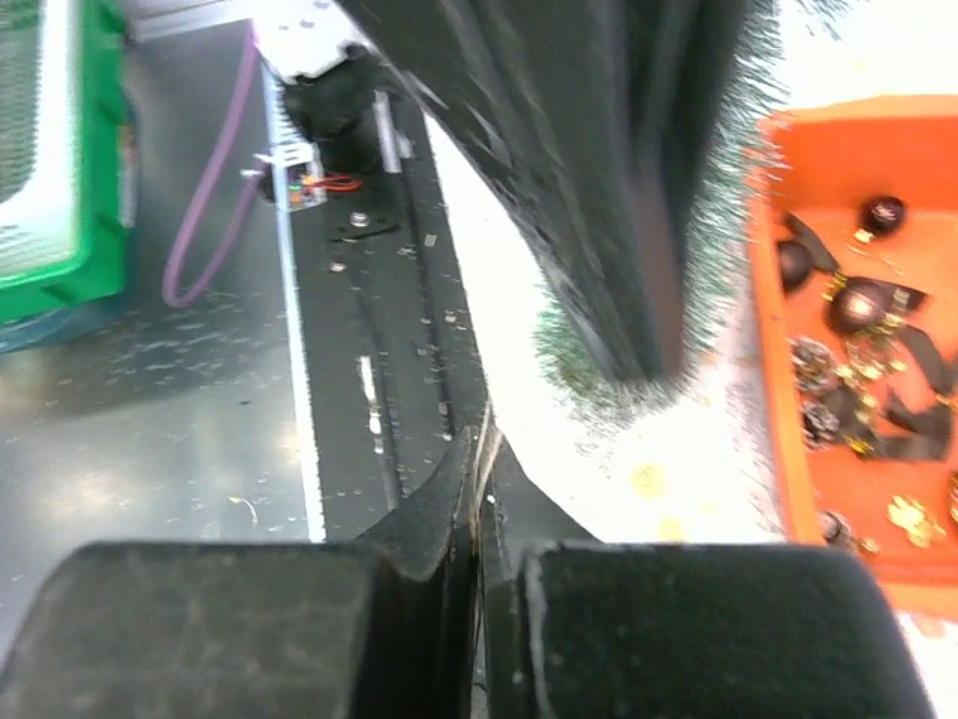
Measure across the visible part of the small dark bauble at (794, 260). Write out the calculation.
Physical size ≈ 4.1 cm
Endpoints: (792, 240), (798, 288)
Size in the image = sqrt((798 - 792)^2 + (288 - 240)^2) = 48 px
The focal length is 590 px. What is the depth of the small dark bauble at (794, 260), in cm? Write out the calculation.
Distance from the camera = focal length * physical size / size in the image = 590 * 4.1 / 48 = 50.4 cm
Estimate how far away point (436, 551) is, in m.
0.073
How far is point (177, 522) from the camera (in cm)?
50.1
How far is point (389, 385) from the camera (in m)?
0.530
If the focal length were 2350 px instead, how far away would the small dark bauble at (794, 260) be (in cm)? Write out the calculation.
Distance from the camera = focal length * physical size / size in the image = 2350 * 4.1 / 48 = 200.7 cm
